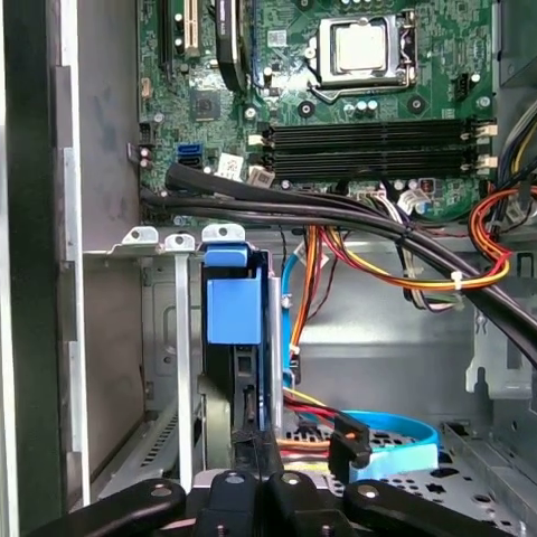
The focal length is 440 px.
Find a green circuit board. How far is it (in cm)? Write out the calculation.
Location: (454, 41)
Edge pixels: (140, 95), (492, 88)
Apparent span = √((492 - 140)² + (95 - 88)²) = 352 px
Real span ≈ 24.5 cm
Distance from the camera = focal length · real span / apparent span = 440 · 24.5 / 352 = 30.6 cm
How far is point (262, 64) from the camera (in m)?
0.315
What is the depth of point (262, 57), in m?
0.315
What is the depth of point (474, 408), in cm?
32.0
